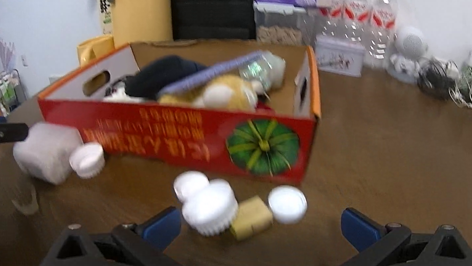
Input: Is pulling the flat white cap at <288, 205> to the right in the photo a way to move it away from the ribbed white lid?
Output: yes
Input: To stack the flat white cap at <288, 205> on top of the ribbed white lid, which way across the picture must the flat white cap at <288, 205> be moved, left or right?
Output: left
